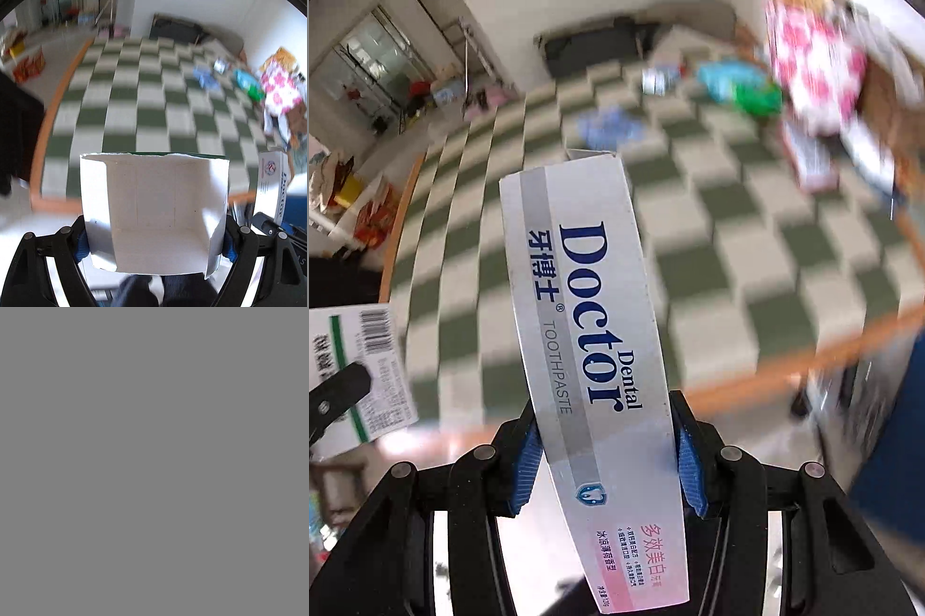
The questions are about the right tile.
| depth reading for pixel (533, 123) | 18 in |
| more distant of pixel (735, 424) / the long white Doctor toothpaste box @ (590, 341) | Pixel (735, 424) |
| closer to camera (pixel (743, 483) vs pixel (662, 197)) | Pixel (743, 483) |
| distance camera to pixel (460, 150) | 20 in |
